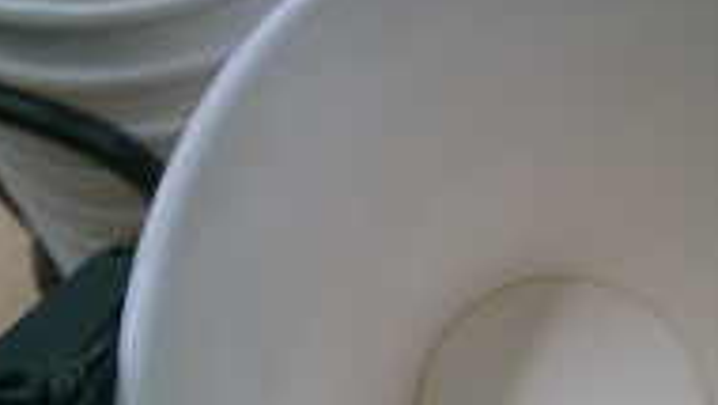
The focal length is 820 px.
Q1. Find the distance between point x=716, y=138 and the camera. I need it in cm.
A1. Somewhere near 9.4 centimeters.

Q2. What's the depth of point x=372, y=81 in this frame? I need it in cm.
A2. The depth is 8.8 centimeters.

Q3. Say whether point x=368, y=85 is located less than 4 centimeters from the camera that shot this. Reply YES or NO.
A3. NO

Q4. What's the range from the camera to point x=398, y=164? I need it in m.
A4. Depth: 0.098 meters.

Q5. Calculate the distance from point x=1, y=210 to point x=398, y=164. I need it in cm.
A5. I get 21.3 centimeters.

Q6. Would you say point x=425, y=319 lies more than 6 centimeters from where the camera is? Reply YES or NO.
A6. YES

